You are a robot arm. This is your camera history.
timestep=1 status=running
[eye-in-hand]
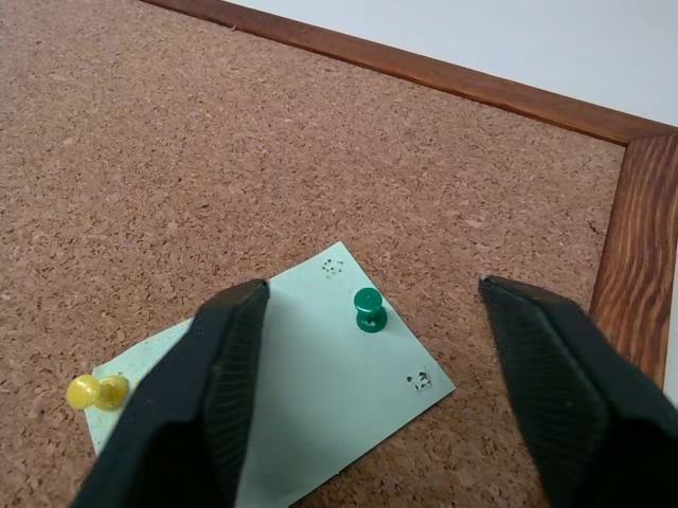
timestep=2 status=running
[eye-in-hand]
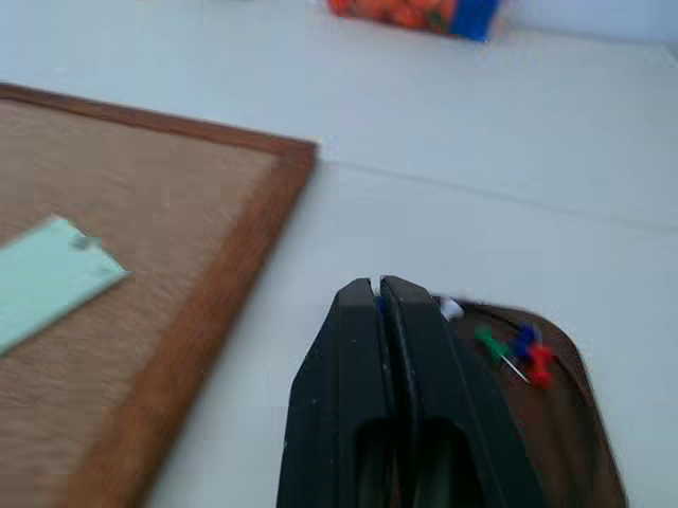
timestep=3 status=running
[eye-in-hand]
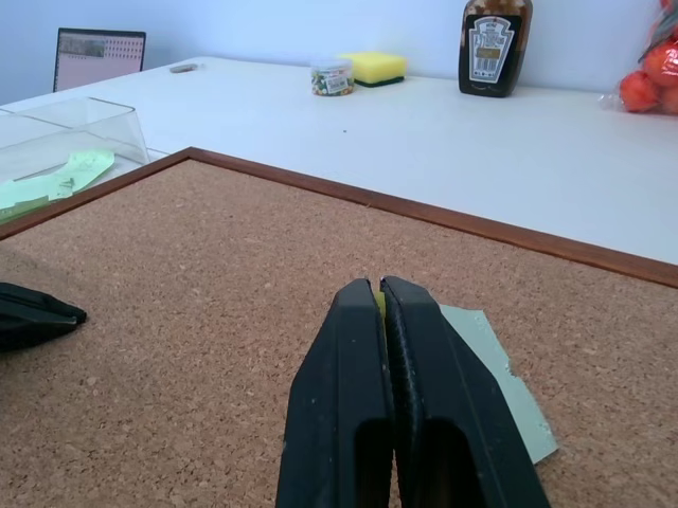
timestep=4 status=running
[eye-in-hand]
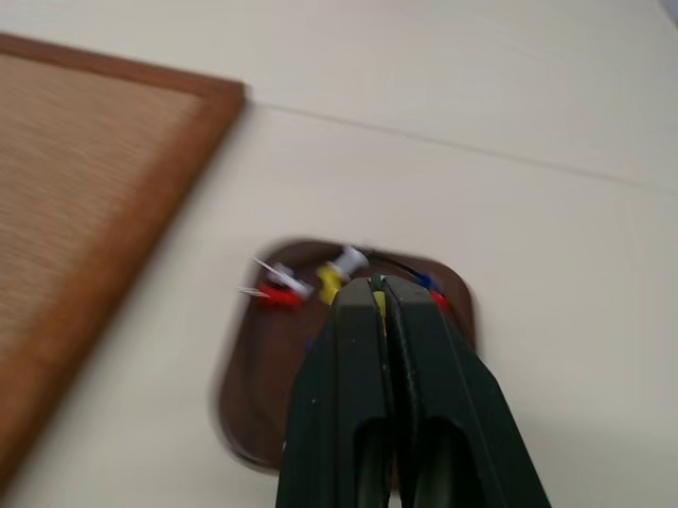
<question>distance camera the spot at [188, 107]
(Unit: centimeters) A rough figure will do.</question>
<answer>~23 cm</answer>
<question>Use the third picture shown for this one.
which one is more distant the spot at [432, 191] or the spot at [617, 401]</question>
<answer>the spot at [432, 191]</answer>
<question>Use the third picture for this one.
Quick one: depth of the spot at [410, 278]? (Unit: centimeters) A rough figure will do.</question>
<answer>~20 cm</answer>
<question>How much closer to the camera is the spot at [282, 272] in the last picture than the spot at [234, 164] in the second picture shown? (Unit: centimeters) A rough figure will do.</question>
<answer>9 cm</answer>
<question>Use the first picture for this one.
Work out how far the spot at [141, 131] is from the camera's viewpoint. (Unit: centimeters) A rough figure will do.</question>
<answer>~15 cm</answer>
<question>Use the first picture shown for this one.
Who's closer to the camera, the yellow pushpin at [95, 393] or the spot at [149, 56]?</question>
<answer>the yellow pushpin at [95, 393]</answer>
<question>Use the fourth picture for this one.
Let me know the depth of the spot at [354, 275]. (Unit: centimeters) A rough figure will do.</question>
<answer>~17 cm</answer>
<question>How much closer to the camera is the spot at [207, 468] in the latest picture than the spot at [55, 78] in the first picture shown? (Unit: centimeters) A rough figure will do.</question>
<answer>5 cm</answer>
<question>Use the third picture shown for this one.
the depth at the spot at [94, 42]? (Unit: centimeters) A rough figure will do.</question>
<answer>~89 cm</answer>
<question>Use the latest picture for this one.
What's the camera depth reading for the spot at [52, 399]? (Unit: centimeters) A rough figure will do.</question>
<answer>~13 cm</answer>
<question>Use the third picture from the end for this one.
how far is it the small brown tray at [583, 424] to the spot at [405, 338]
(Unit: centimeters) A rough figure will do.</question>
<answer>~13 cm</answer>
